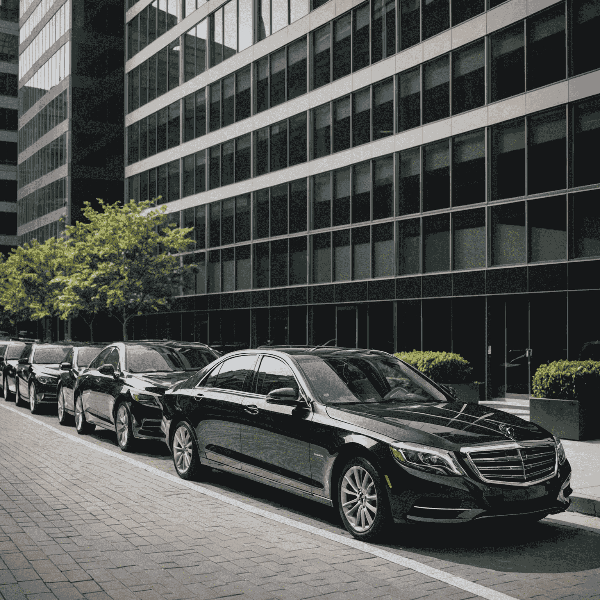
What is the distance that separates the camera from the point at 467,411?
6961mm

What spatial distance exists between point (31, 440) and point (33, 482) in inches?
157

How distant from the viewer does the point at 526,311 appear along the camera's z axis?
19156 millimetres

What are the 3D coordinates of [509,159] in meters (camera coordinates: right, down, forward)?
(5.58, -3.75, 19.97)

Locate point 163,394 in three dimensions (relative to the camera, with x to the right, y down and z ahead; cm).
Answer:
(-198, 136, 1083)

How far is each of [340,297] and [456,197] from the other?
18.5 ft

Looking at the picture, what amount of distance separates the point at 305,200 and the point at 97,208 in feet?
69.0

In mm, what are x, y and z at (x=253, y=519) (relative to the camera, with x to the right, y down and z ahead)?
(-432, 2049, 6996)

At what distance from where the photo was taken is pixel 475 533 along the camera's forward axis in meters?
6.49

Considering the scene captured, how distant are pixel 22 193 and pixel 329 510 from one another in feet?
180

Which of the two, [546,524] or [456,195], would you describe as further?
[456,195]

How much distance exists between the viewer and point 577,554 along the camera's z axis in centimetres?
591

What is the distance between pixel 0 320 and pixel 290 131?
29849 mm

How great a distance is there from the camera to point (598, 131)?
17859mm

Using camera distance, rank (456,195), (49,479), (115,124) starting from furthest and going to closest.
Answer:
1. (115,124)
2. (456,195)
3. (49,479)

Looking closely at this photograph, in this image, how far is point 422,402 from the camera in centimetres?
724

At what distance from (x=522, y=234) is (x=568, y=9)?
5.60m

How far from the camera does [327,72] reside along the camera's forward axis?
26.2m

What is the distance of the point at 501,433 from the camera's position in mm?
6250

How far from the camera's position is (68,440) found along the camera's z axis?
1256 centimetres

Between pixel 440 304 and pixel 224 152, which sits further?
pixel 224 152

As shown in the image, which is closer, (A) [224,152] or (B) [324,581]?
(B) [324,581]

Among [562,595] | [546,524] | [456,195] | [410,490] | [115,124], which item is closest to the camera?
[562,595]
